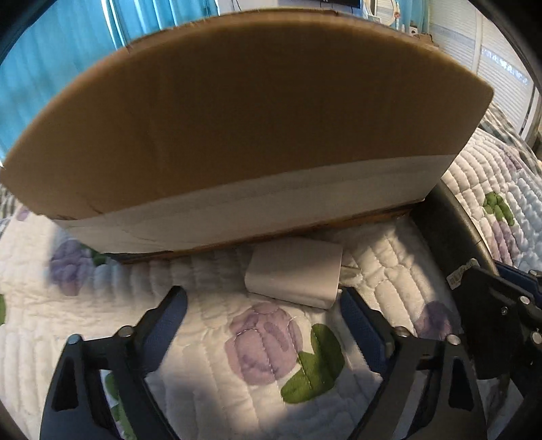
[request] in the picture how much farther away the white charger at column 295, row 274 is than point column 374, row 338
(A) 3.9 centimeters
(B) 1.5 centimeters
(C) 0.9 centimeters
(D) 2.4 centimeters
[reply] (A) 3.9 centimeters
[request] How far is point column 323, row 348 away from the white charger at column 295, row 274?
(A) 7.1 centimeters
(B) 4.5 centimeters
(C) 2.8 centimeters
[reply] (B) 4.5 centimeters
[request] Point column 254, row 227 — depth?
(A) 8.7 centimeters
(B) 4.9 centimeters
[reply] (A) 8.7 centimeters
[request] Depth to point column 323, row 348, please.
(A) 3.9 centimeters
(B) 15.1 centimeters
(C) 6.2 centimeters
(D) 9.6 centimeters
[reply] (D) 9.6 centimeters
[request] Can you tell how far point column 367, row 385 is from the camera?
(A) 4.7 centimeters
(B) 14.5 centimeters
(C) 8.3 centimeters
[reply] (C) 8.3 centimeters
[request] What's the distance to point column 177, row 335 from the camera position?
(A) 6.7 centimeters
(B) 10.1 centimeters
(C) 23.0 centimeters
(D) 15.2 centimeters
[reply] (B) 10.1 centimeters
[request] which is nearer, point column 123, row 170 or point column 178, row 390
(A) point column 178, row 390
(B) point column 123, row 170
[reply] (B) point column 123, row 170
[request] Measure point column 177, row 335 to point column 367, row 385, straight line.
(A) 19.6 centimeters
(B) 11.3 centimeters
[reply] (B) 11.3 centimeters
